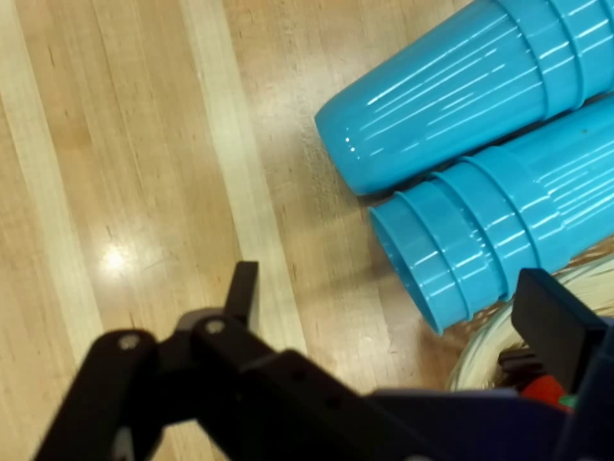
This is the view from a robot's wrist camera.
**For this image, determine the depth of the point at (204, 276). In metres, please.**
about 0.307 metres

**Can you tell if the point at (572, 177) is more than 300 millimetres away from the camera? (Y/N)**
N

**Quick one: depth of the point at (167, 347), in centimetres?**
about 11.2 centimetres

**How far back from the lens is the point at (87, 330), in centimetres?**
about 31.9 centimetres

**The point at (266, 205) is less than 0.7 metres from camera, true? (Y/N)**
Y

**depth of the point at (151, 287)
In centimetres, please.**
about 31.1 centimetres

